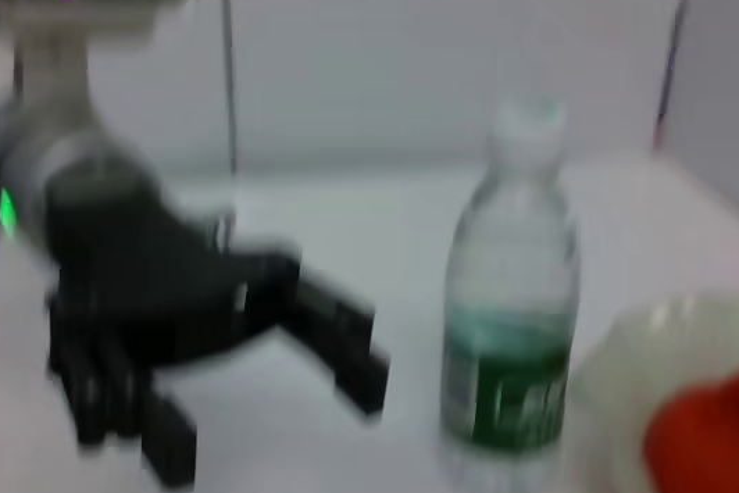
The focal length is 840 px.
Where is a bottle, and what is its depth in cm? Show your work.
Position in the image: (511, 271)
Endpoints: (447, 296), (577, 302)
Span in pixels = sqrt((577 - 447)^2 + (302 - 296)^2) = 130 px
Actual span ≈ 5.7 cm
Depth = focal length * actual span / span in pixels = 840 * 5.7 / 130 = 36.8 cm
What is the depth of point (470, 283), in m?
0.373
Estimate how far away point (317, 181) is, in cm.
77.1
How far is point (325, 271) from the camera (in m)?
0.615
